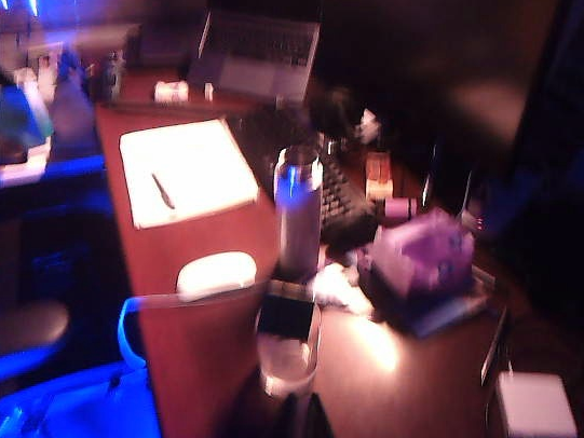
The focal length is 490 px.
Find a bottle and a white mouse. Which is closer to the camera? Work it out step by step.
Bottle: pixel (297, 178), depth ~ 66.6 cm
White mouse: pixel (230, 270), depth ~ 75.9 cm
Comparison: 66.6 < 75.9
Closer to the camera: bottle
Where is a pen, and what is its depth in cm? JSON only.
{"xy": [487, 365], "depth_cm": 65.8}
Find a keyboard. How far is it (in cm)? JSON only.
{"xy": [269, 129], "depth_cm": 106.7}
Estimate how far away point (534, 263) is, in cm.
80.1
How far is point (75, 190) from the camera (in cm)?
129.9
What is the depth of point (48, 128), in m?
1.273
